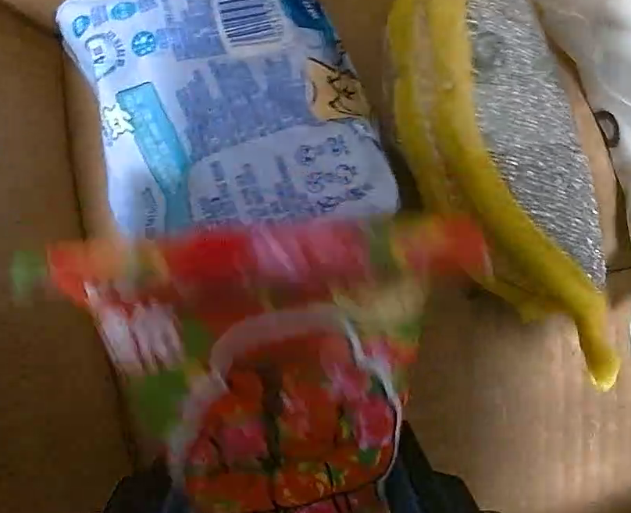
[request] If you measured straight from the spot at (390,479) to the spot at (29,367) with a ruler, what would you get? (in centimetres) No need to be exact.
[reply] Roughly 10 cm
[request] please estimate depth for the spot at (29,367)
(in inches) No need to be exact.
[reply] Roughly 5 in
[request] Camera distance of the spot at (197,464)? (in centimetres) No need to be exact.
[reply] Roughly 8 cm
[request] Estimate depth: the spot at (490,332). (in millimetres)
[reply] Roughly 142 mm
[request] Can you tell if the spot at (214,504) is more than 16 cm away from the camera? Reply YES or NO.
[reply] NO
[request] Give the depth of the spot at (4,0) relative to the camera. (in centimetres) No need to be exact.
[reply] Roughly 11 cm
